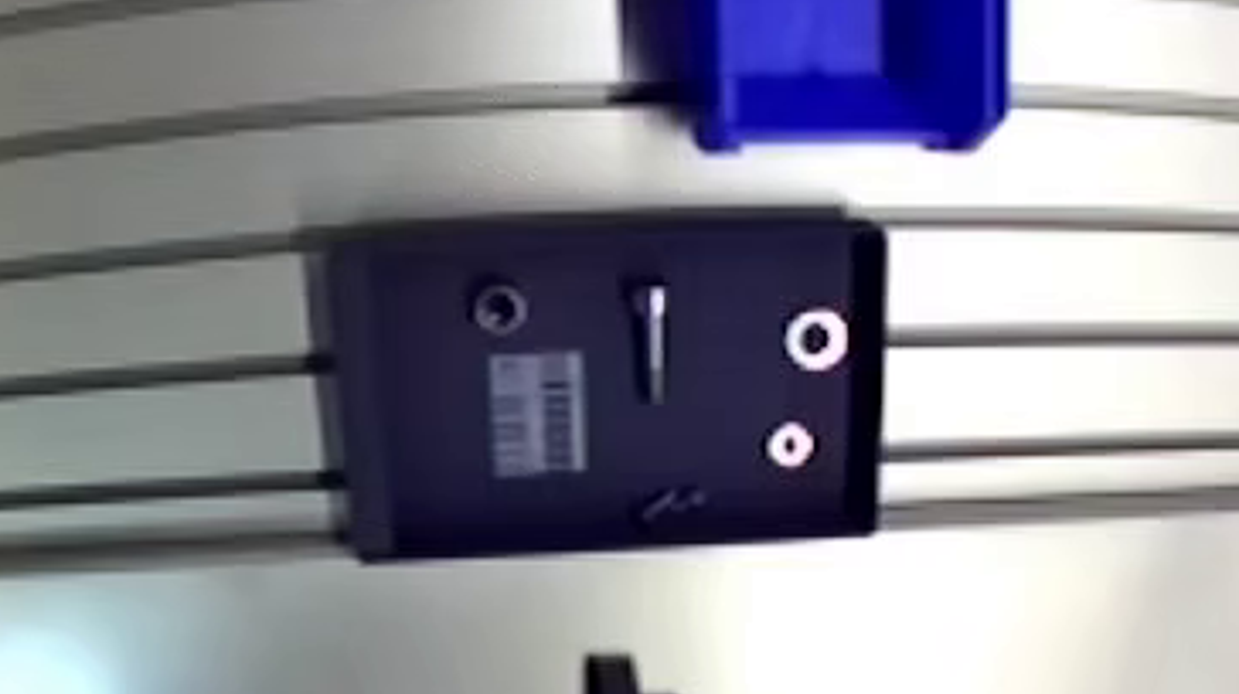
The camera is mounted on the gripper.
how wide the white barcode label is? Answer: 0.036 meters wide.
